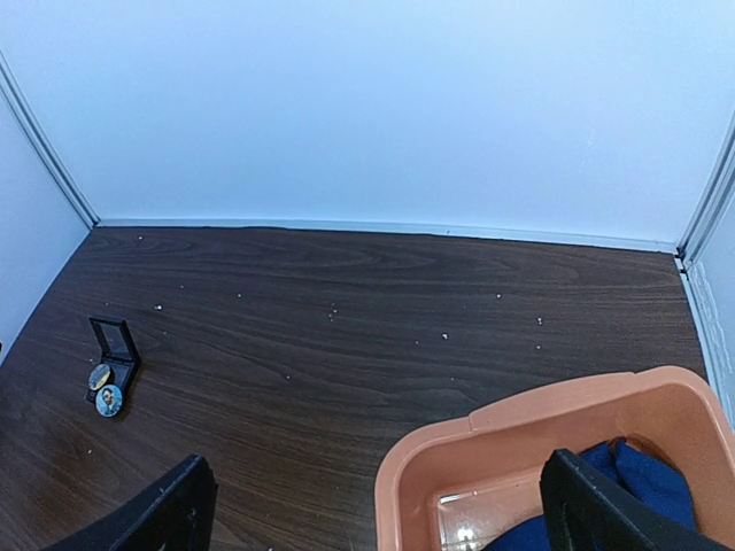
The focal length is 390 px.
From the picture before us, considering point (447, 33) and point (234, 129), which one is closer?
point (447, 33)

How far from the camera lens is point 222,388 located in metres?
0.422

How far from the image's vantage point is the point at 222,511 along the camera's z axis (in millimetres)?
324

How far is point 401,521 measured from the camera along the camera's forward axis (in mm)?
219

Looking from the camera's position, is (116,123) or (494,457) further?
(116,123)

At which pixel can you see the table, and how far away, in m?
[333,308], 0.478 m

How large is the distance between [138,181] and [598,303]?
78.4 centimetres

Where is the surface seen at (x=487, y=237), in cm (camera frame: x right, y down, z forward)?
(15.8, -4.9, 52.2)

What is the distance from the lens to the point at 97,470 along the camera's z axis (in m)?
0.358

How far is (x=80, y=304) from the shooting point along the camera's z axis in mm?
561

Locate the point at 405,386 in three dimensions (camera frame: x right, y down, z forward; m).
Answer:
(0.034, 0.119, 0.395)

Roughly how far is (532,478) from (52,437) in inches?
24.10

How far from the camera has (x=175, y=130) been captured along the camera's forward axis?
1.740 ft

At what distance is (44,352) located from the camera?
1.630 ft

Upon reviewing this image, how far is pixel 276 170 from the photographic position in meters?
0.552

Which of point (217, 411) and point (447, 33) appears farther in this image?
point (217, 411)

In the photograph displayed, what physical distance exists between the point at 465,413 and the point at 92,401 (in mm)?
482

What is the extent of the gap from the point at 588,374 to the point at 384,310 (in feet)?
0.815
